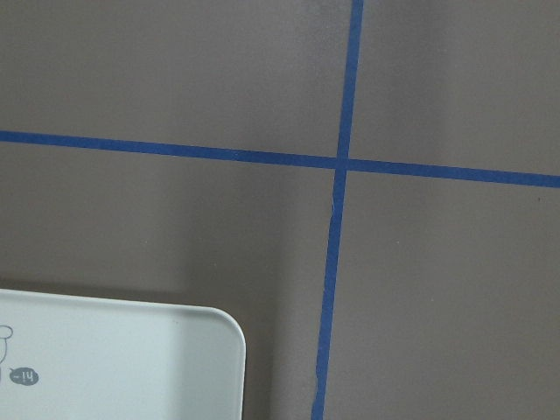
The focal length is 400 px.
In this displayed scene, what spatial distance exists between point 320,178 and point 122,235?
0.185m

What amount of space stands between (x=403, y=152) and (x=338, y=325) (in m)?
0.159

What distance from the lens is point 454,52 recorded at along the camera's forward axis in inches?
13.58

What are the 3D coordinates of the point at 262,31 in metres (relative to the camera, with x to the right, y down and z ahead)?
(-0.016, -0.158, 0.359)

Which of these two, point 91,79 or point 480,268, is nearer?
point 480,268

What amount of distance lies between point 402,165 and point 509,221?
0.100 metres

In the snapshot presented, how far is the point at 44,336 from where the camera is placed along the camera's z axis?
1.202 feet

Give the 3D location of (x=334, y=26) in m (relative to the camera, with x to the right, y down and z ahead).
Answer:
(0.048, -0.160, 0.354)

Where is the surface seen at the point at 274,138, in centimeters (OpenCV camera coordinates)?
(-0.5, -6.2, 35.6)

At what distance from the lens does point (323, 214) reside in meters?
0.351

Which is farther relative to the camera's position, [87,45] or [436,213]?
[87,45]

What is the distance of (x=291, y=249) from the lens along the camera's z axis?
13.89 inches

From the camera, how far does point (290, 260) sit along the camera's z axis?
1.157ft

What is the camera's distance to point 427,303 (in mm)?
343

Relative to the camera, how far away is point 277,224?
35.4 centimetres

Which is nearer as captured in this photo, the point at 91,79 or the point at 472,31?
the point at 472,31

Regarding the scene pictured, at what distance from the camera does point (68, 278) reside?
36.9 cm

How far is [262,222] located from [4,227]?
0.243 m

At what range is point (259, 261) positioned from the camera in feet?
1.165

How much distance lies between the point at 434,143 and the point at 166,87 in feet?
0.792

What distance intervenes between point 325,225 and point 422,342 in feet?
0.422
